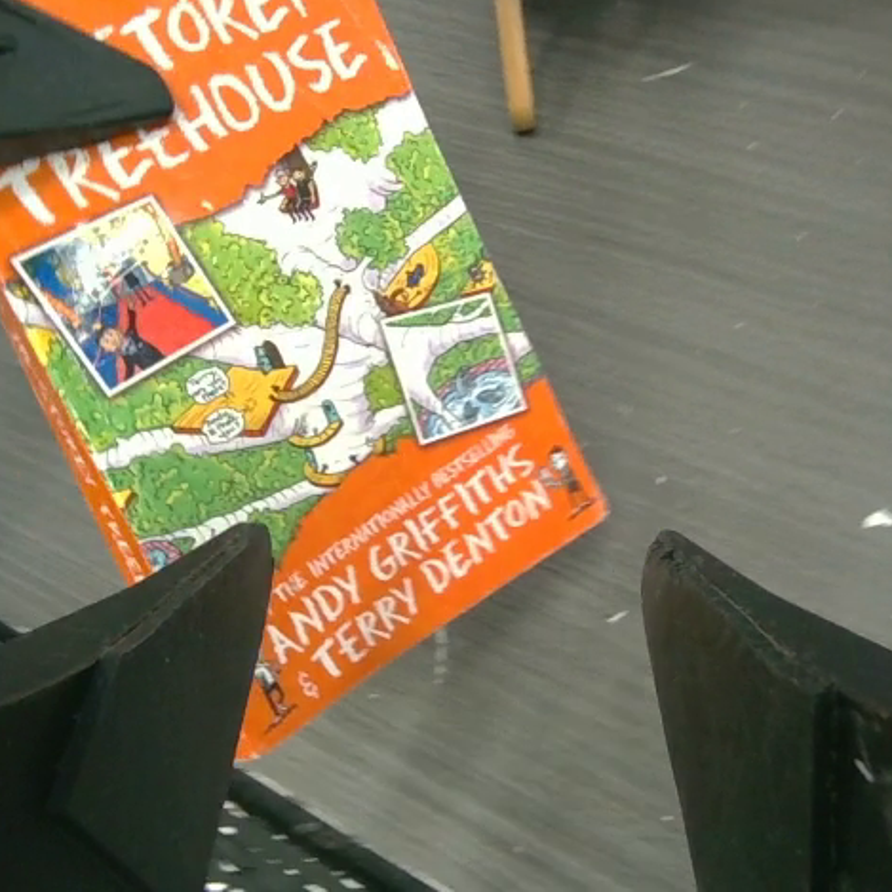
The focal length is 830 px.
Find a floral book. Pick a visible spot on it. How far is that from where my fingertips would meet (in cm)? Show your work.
Where the fingertips would meet: at (450, 546), depth ≈ 14.9 cm
Floral book: at (278, 358), depth ≈ 21.8 cm
Forward = object depth − fingertip depth = 21.8 − 14.9 = 6.9 cm
Right of the fingertips ≈ -4.7 cm
Down from the fingertips ≈ -4.1 cm
Distance = √(forward² + right² + down²) = √(6.9² + (-4.7)² + (-4.1)²) = 9.3 cm
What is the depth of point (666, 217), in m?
0.377
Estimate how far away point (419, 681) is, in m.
0.318
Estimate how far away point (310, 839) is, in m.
0.302
